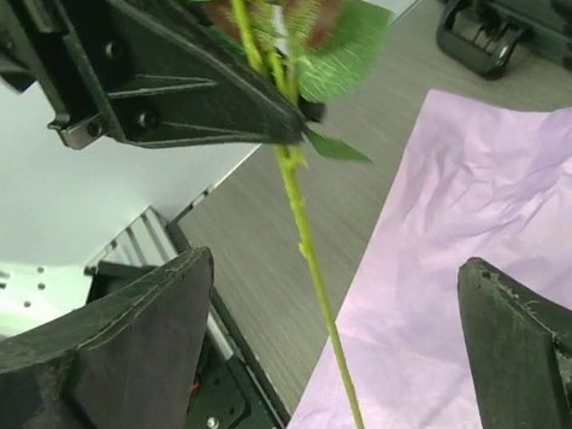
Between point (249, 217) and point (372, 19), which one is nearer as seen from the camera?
point (372, 19)

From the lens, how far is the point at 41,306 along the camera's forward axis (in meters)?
0.45

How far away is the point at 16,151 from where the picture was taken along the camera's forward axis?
0.69 m

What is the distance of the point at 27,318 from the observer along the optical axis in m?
0.45

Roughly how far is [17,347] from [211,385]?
1.530 feet

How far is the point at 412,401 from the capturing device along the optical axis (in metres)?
0.41

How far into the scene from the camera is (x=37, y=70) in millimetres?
211

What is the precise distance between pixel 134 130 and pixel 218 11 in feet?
0.21

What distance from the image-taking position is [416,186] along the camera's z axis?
1.662ft

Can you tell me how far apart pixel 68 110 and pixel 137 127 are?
0.089 ft

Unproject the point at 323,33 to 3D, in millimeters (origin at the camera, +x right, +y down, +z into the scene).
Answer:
(12, -59, 167)

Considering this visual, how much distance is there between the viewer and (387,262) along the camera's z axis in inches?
19.49

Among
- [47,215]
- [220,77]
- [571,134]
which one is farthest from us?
[47,215]

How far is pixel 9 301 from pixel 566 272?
452 millimetres

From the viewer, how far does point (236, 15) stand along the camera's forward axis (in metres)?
0.18

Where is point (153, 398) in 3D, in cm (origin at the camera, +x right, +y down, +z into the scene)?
(-2.7, 3.8, 11.0)

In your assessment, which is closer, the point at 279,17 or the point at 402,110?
the point at 279,17

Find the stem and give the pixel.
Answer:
(317, 281)
